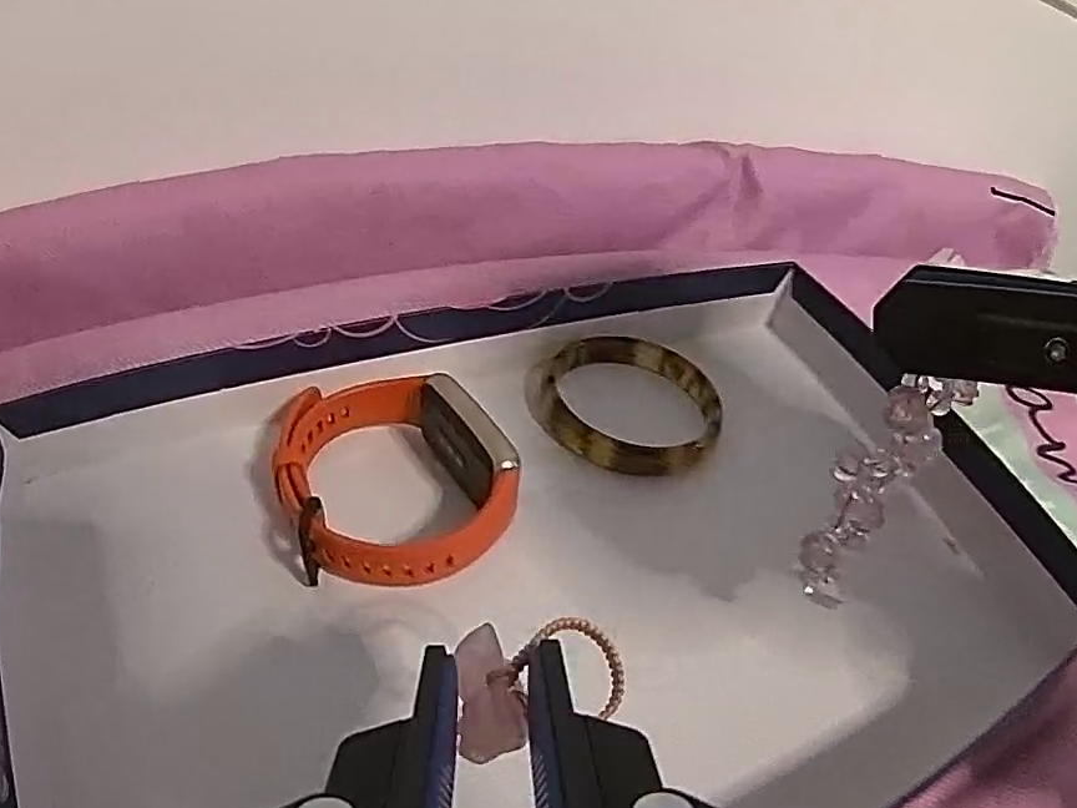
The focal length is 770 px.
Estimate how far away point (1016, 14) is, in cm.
33.7
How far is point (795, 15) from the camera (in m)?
0.307
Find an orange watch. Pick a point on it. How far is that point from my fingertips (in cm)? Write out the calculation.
Where the fingertips would meet: pixel (484, 672), depth ≈ 13.1 cm
Orange watch: pixel (461, 437), depth ≈ 21.0 cm
Forward = object depth - fingertip depth = 21.0 - 13.1 = 7.9 cm
Right of the fingertips ≈ -0.6 cm
Down from the fingertips ≈ -4.5 cm
Total distance = √(forward² + right² + down²) = √(7.9² + (-0.6)² + (-4.5)²) = 9.1 cm
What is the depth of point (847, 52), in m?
0.331
